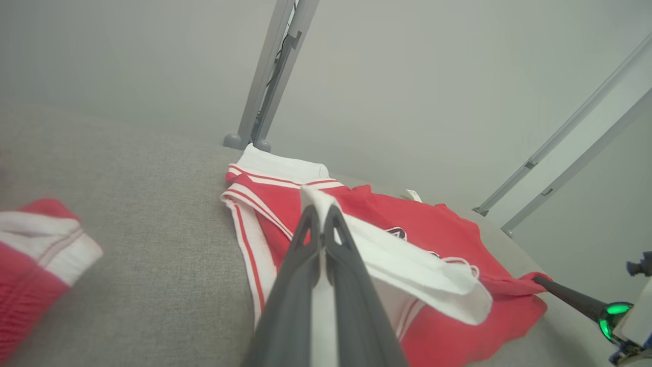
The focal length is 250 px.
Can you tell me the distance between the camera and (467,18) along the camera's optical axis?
0.57 m

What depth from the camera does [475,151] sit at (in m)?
0.86

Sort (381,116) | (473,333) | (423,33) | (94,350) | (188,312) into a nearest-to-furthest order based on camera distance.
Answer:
(94,350) → (188,312) → (473,333) → (423,33) → (381,116)

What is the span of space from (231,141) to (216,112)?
0.07 metres

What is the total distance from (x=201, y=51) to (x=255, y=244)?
453 mm

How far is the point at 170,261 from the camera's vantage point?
16.3cm

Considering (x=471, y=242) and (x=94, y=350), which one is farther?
(x=471, y=242)

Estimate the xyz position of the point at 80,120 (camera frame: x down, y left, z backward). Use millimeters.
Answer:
(-76, 250, -241)

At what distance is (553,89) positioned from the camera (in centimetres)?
76.5

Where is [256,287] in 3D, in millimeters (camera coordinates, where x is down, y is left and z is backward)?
(65, 49, -175)

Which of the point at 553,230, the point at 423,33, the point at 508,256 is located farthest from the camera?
the point at 553,230

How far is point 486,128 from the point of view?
2.628 feet

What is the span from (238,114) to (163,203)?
424 mm

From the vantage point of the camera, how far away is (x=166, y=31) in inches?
17.09

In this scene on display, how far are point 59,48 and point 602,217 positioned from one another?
1.57 metres

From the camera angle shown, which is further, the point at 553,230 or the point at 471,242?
the point at 553,230

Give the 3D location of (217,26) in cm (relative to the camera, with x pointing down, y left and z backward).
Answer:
(-31.2, 20.2, -45.1)

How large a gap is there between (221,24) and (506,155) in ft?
3.23

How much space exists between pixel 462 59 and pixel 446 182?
1.408 ft

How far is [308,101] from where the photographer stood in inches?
23.83

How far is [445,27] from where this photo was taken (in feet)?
1.86

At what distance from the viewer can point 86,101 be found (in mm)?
467

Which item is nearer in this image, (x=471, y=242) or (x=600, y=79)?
(x=471, y=242)
